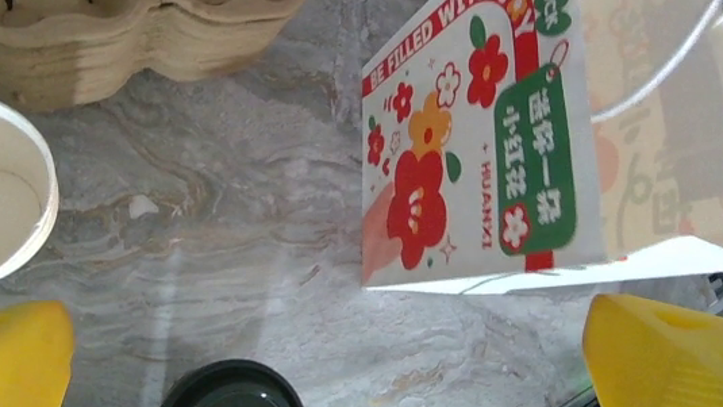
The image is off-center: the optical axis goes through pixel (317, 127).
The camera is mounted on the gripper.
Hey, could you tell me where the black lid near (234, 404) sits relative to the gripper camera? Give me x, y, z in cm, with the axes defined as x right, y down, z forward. -4.5, 15.0, 28.5
